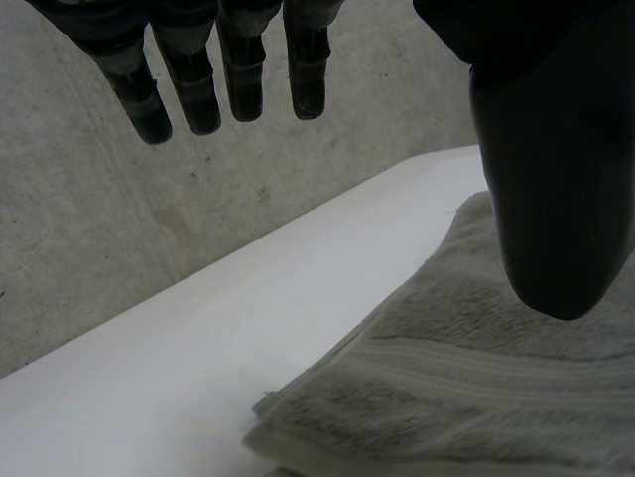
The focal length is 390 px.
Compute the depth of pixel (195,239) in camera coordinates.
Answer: 66.9 cm
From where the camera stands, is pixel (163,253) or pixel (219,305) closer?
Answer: Pixel (219,305)
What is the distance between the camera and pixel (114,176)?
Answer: 58.9 cm
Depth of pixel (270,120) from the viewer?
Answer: 74.8 cm
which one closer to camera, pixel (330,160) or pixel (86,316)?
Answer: Pixel (86,316)
